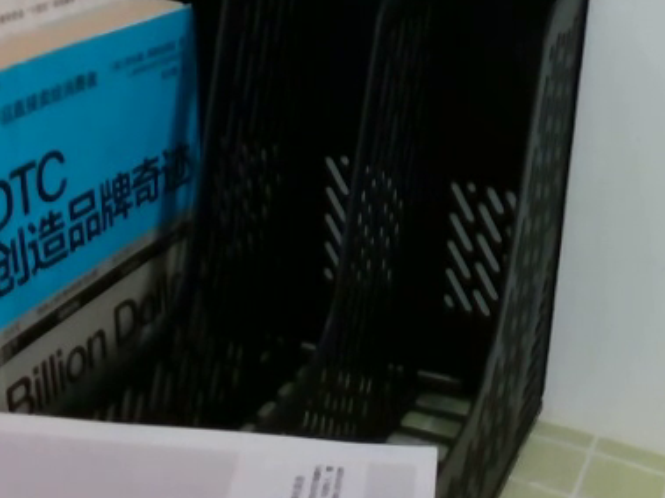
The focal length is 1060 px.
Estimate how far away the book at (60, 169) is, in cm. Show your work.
Physical span ≈ 17.3 cm
Edges: (60, 21), (60, 395)
Apparent span = 395 − 21 = 374 px
Depth = focal length × physical span / apparent span = 1060 × 17.3 / 374 = 49.0 cm
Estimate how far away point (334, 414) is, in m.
0.499
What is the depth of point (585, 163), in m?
0.537
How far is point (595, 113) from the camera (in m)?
0.525
